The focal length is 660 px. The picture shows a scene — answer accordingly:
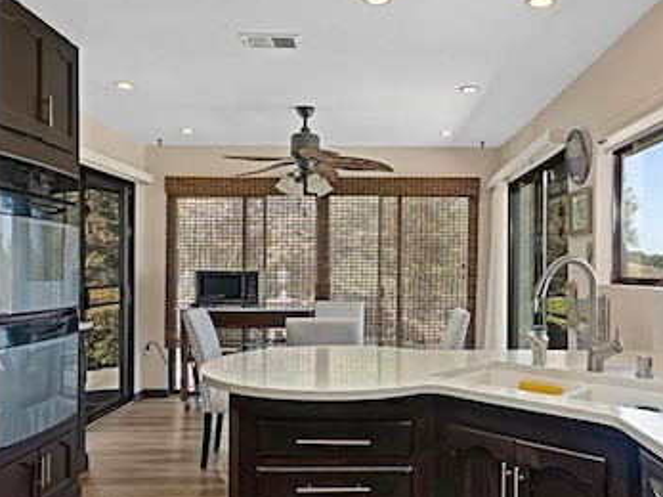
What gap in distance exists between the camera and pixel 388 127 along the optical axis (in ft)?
18.4

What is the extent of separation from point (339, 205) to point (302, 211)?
37 cm

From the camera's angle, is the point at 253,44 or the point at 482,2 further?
the point at 253,44

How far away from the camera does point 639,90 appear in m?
3.04

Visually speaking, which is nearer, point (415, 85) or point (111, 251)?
point (415, 85)

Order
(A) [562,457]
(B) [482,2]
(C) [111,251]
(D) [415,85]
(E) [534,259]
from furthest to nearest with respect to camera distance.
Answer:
(C) [111,251], (E) [534,259], (D) [415,85], (B) [482,2], (A) [562,457]

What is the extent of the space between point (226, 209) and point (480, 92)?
3125mm

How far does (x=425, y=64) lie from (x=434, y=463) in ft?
8.28

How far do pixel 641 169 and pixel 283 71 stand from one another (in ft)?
6.97

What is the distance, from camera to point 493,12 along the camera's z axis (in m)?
3.04

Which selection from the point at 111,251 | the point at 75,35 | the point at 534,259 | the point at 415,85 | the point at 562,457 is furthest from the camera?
the point at 111,251

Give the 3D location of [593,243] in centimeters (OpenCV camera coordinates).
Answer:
(146, -3, 359)

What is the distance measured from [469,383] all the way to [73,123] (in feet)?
8.78

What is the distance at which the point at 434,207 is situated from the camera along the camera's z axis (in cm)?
661

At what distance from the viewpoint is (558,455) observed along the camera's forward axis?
169 cm

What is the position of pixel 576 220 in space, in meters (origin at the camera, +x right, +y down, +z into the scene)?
(1.47, -0.17, 3.90)

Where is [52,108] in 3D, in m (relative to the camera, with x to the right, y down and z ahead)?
(-1.38, -0.70, 3.45)

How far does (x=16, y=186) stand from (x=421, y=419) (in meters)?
2.14

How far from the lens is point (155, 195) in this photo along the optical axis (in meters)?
6.75

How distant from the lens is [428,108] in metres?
4.90

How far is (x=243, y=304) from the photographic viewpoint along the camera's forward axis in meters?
6.40

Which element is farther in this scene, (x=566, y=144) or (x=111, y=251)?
(x=111, y=251)

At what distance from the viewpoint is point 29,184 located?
320 centimetres
